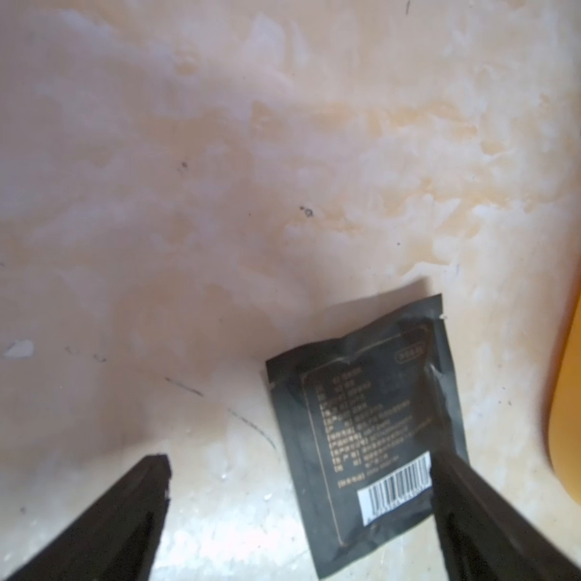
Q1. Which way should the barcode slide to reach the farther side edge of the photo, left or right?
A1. Left.

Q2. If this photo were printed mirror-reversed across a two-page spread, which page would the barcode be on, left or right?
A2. Left.

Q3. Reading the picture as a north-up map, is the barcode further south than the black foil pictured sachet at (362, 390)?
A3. Yes.

